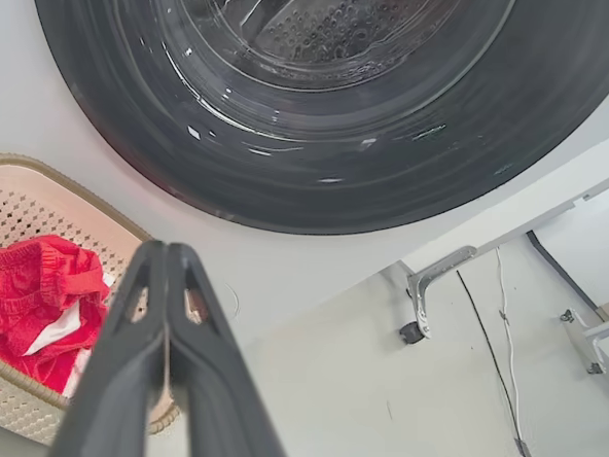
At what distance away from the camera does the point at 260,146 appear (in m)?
0.467

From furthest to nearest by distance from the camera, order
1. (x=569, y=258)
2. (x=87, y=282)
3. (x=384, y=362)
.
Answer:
(x=569, y=258), (x=384, y=362), (x=87, y=282)

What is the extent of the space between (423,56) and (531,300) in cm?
237.5

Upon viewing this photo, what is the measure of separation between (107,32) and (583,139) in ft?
1.397

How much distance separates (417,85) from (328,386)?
2.026 feet

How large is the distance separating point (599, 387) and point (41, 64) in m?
2.833

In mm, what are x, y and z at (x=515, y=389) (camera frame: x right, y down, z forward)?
(623, 489, 1742)

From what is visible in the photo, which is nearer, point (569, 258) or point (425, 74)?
point (425, 74)

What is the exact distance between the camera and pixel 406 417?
43.69 inches

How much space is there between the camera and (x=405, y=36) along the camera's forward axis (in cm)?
46.4

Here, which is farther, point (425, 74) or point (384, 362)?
point (384, 362)

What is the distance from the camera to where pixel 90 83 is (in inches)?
16.10

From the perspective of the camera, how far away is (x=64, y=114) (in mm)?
468

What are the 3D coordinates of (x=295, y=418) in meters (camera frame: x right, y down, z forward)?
(-0.016, 0.297, 0.818)

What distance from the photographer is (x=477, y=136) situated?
0.462 meters

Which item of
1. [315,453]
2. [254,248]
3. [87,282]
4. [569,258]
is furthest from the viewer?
[569,258]

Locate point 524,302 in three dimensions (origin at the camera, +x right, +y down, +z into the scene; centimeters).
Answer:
(91.9, 31.6, 247.1)

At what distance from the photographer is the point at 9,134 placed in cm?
47.9

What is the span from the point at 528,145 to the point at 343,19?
0.605 feet

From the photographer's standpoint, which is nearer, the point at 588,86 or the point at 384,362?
the point at 588,86

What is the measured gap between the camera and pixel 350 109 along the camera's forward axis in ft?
1.642

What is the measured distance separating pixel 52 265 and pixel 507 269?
2456mm

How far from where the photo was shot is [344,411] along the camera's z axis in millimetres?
937
